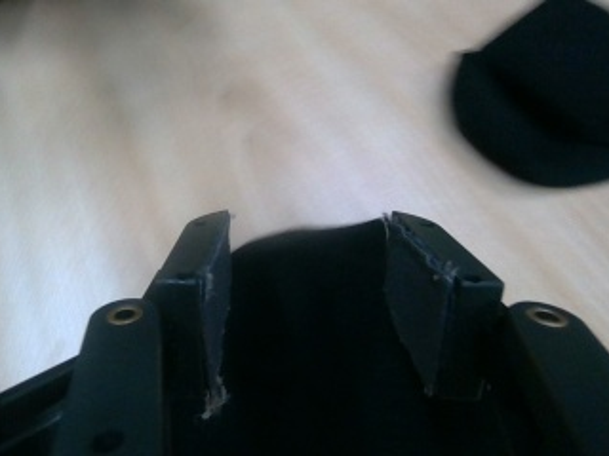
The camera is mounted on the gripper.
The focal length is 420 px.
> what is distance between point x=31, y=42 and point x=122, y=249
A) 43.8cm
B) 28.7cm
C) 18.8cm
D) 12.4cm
D) 12.4cm
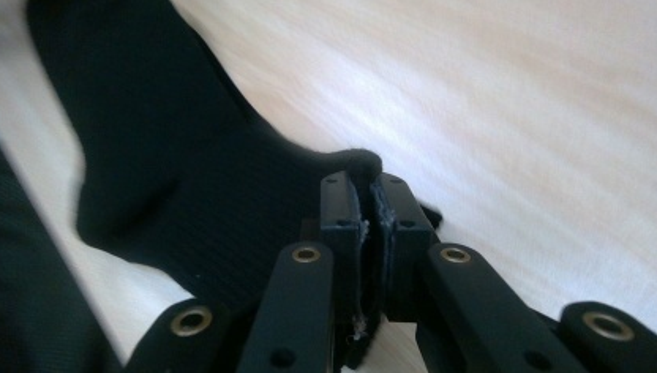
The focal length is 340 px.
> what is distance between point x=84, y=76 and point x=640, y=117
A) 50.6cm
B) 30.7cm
B) 30.7cm
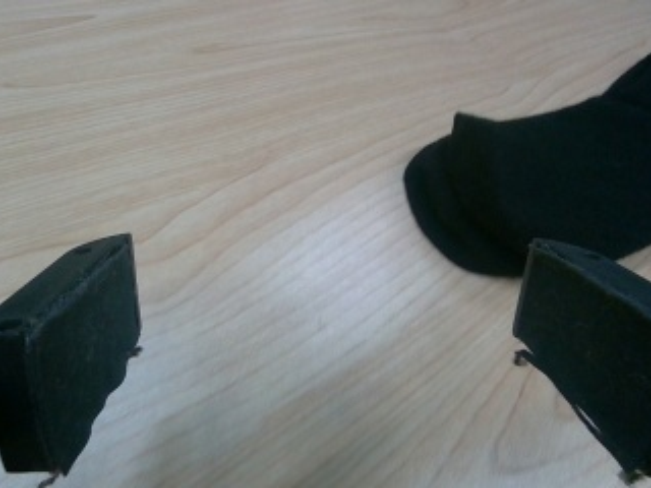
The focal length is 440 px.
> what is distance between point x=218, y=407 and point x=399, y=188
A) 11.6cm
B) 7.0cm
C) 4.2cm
A) 11.6cm
